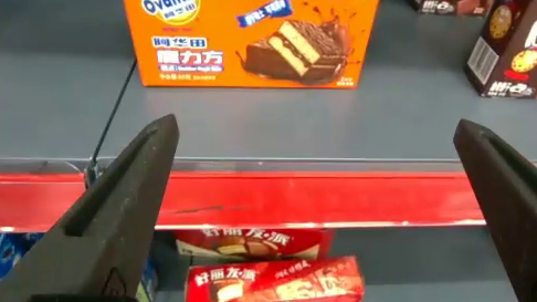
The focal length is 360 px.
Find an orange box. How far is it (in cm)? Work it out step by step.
Location: (251, 12)
Edge pixels: (128, 12), (374, 15)
Size in pixels = √((374 - 128)² + (15 - 12)²) = 246 px
True size ≈ 17.2 cm
Distance = focal length · true size / size in pixels = 360 · 17.2 / 246 = 25.2 cm
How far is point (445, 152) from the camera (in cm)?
26.0
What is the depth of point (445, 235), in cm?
66.9
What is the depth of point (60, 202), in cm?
22.7
